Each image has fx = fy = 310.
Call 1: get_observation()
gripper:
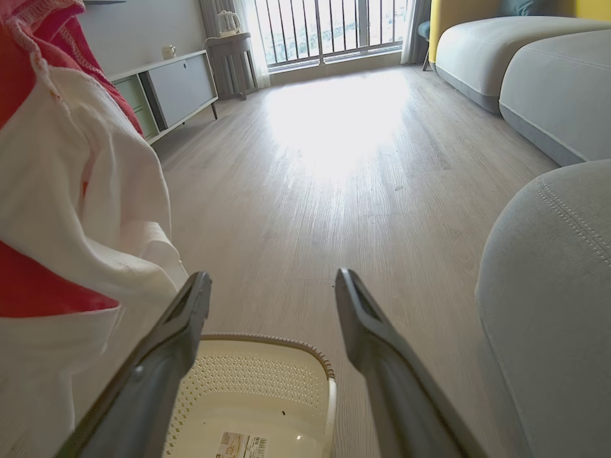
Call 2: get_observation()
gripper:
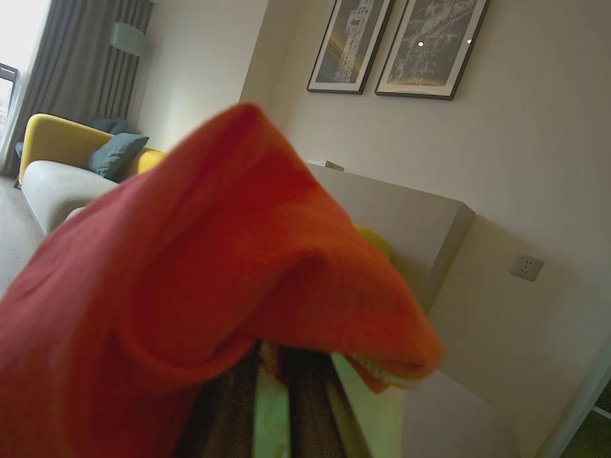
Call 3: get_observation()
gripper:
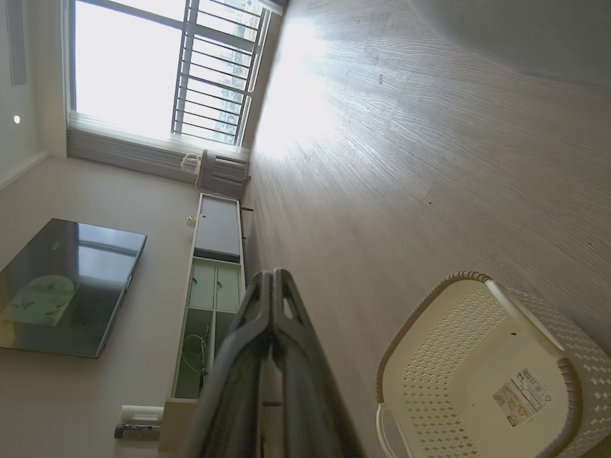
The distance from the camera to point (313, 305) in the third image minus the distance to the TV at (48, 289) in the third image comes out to -0.34 meters.
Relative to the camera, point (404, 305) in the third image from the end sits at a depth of 0.70 meters.
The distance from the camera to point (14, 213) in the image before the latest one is 1.67 meters.
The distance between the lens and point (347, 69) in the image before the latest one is 1.71 meters.
